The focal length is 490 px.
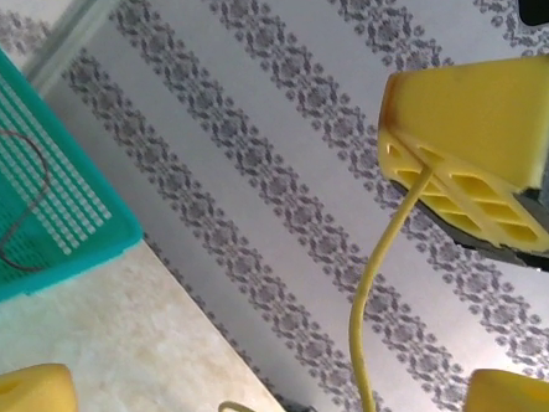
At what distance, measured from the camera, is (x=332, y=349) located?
0.784 meters

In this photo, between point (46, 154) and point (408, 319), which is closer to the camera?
point (46, 154)

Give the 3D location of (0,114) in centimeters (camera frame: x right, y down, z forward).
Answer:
(-33.7, -11.2, 59.1)

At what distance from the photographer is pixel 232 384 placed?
69.1 centimetres

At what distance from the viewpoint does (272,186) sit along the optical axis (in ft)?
2.514

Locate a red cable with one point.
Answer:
(30, 201)

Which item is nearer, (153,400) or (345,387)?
(153,400)

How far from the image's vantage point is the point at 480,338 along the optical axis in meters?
0.721

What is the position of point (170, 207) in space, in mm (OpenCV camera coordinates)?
(-175, 3, 818)

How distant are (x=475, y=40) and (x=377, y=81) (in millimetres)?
136

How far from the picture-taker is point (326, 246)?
759 millimetres

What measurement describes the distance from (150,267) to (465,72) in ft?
2.181

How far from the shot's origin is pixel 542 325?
0.695 m

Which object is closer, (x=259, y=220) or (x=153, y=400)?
(x=153, y=400)

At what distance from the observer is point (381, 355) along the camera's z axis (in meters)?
0.765

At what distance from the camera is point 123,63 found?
797mm

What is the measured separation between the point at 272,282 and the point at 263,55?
35.4cm

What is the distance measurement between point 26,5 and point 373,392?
2.595 ft
